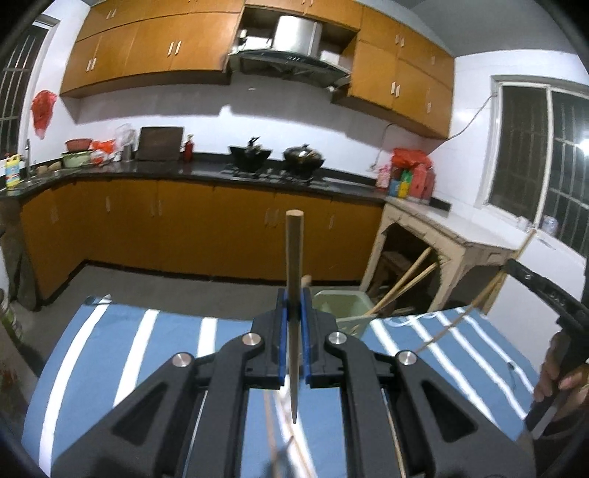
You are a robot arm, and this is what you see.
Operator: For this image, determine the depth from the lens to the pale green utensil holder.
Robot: 0.38 meters
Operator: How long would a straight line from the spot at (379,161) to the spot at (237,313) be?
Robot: 1.84 meters
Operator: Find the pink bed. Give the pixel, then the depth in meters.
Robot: I'd need a view that shows the pink bed, and this one doesn't.
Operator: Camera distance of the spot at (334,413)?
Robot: 0.28 meters
